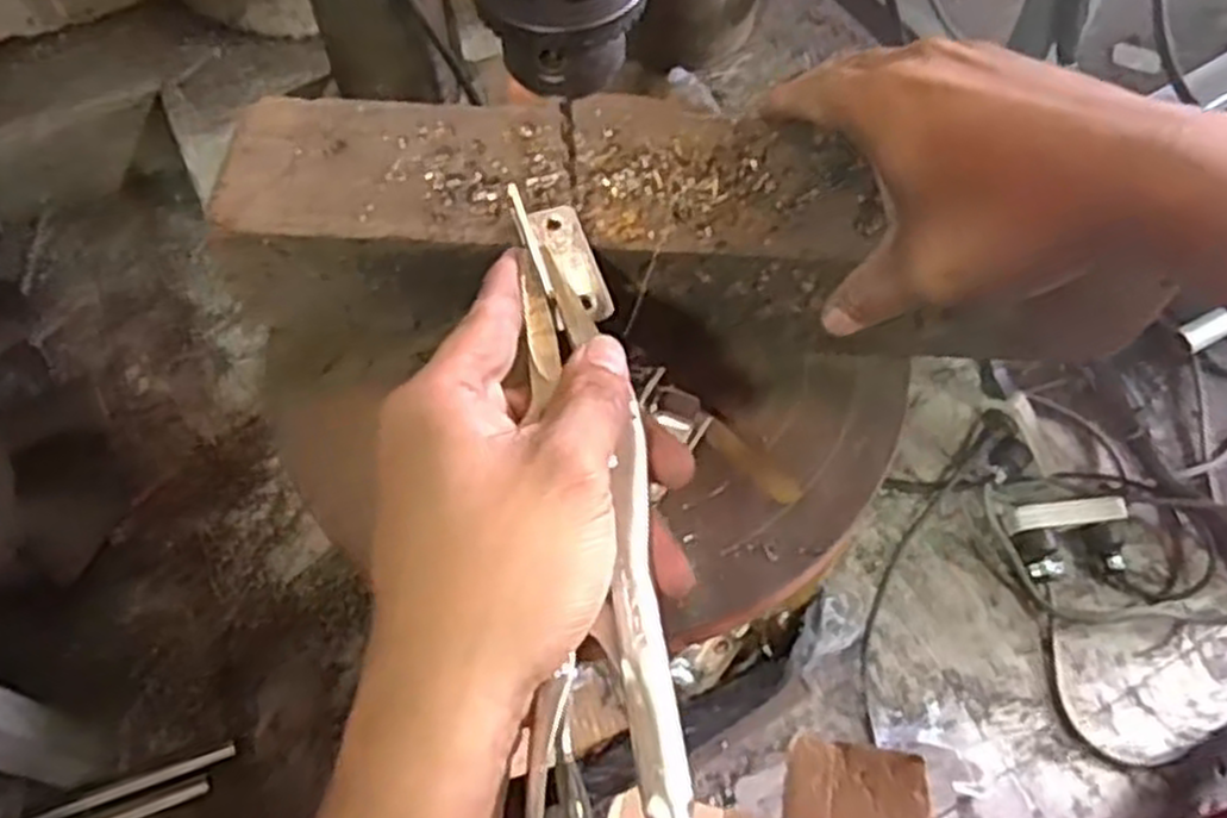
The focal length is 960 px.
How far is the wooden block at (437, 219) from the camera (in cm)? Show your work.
Edges: (210, 201), (880, 233)
Real size ≈ 31.6 cm
Size in pixels = √((880 − 210)² + (233 − 201)²) = 671 px
Depth = focal length × real size / size in pixels = 960 × 31.6 / 671 = 45.2 cm
